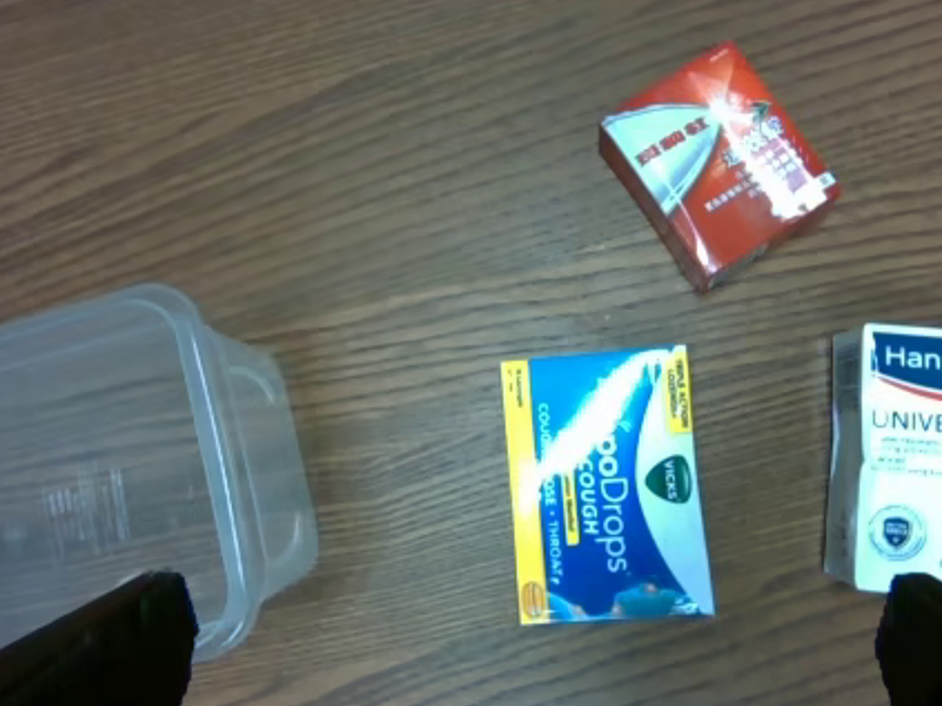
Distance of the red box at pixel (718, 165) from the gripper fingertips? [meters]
0.266 meters.
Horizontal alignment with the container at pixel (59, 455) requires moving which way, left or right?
Left.
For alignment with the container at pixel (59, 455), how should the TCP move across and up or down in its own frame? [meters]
Left 0.235 meters / down 0.126 meters.
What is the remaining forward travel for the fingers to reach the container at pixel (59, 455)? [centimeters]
23.1 centimeters.
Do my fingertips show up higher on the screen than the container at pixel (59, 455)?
No.
